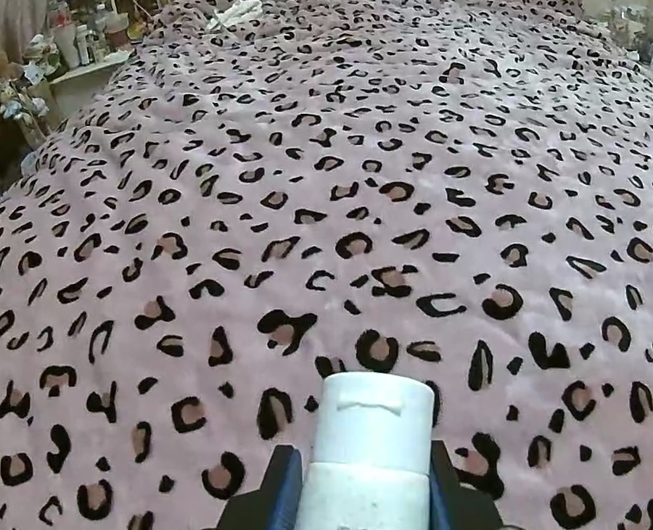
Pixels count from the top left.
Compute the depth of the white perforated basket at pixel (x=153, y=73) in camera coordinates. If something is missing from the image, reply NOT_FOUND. NOT_FOUND
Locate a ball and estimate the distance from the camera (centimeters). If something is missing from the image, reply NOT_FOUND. NOT_FOUND
Where in the image can you see a leopard-print bedspread? If something is missing from the image, reply NOT_FOUND. (x=372, y=181)
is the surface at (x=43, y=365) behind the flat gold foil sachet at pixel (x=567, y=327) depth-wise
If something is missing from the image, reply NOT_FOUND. NOT_FOUND
